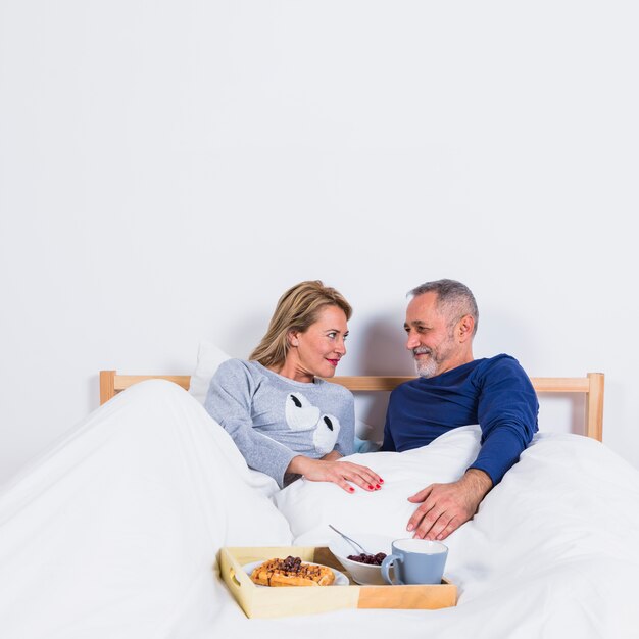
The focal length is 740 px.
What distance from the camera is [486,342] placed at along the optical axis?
6.88ft

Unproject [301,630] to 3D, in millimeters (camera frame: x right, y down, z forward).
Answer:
(-22, 380, 905)

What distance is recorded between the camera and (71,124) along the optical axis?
6.73ft

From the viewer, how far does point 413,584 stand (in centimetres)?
104

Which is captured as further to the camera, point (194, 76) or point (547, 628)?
point (194, 76)

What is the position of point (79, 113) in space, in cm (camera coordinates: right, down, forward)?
(-67, -57, 205)

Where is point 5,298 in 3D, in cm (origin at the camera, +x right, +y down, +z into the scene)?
(-86, -6, 203)

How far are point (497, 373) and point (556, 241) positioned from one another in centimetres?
62

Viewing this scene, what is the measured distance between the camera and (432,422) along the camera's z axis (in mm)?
1760

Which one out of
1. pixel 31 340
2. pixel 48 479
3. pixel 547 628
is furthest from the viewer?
pixel 31 340

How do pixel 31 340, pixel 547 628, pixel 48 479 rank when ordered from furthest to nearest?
pixel 31 340 → pixel 48 479 → pixel 547 628

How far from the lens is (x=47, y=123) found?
2051mm

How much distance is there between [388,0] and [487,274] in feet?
2.71

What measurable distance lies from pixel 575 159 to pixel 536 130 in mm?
140

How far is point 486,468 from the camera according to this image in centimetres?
134

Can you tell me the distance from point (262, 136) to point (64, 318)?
0.75 metres

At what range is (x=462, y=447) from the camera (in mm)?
1469

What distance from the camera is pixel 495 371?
5.50 feet

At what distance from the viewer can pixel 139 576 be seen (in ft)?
3.03

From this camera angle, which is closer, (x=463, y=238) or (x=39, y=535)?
(x=39, y=535)

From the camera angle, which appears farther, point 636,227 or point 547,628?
point 636,227

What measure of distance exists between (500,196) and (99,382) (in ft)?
4.06

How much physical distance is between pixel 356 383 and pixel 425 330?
0.30 m
